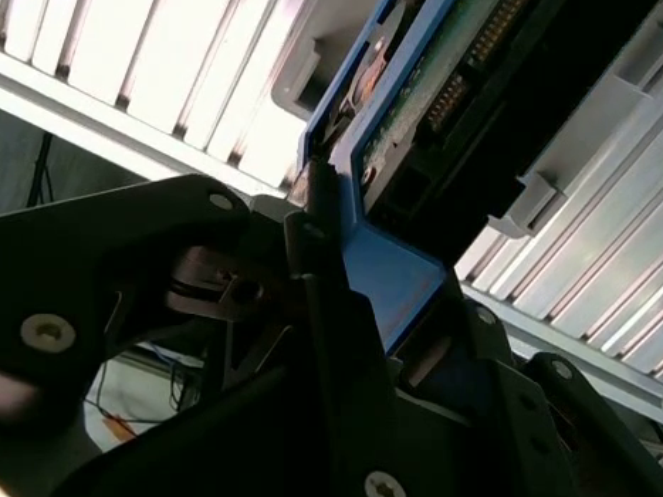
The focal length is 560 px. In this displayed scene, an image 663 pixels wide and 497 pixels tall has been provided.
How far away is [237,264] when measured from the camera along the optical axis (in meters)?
0.109

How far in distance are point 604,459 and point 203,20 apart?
32.2 centimetres

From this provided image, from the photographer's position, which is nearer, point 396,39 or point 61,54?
point 396,39

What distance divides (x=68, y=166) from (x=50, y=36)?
0.970 meters

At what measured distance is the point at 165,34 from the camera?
345mm

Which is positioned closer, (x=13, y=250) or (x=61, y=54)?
(x=13, y=250)

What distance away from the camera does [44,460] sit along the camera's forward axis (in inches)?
2.63

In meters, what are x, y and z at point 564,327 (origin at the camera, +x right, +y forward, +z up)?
(0.189, 0.454, -0.064)

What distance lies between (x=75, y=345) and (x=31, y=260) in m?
0.017

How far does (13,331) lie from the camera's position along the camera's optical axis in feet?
0.226

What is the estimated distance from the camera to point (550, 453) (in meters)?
0.087

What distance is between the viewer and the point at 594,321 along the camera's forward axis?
452 millimetres

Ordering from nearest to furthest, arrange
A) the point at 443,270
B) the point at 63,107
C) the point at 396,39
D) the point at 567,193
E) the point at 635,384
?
1. the point at 443,270
2. the point at 396,39
3. the point at 63,107
4. the point at 567,193
5. the point at 635,384

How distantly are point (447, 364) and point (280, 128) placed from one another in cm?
27.9

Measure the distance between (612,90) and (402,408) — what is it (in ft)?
1.108

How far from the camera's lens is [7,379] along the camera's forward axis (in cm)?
6.4

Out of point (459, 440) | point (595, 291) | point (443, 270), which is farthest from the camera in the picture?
point (595, 291)

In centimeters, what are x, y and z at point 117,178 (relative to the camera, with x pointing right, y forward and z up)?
(-47.4, 124.2, 15.5)

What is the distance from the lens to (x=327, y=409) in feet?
0.245

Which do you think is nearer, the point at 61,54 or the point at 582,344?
the point at 61,54

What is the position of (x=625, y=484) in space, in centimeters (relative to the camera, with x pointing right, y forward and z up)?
(5.4, 10.1, -4.3)

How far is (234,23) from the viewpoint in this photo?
342mm

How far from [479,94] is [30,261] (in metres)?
0.090
